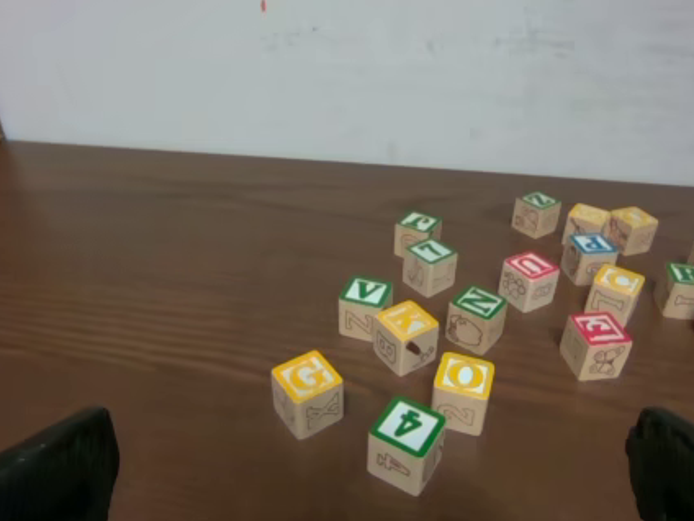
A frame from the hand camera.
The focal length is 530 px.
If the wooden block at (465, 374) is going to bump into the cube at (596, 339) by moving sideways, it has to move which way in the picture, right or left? right
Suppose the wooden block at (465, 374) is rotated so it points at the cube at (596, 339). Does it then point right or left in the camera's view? right
